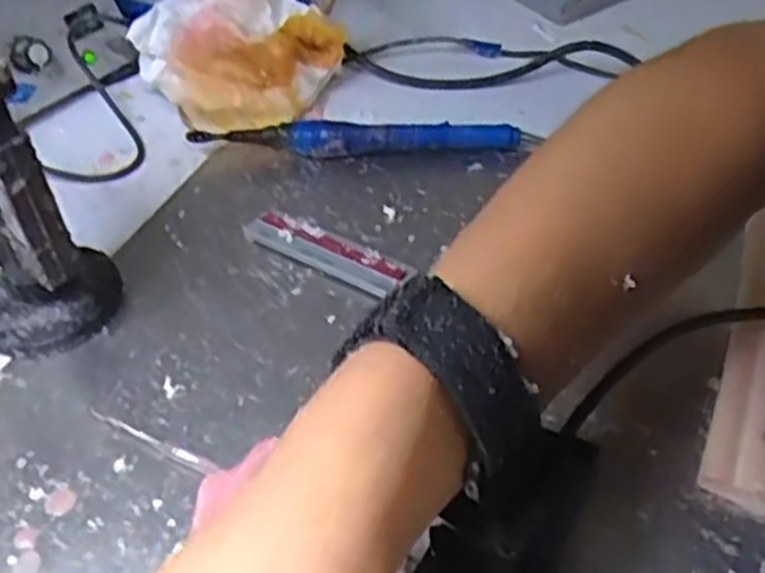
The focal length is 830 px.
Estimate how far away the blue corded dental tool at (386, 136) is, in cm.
44.1
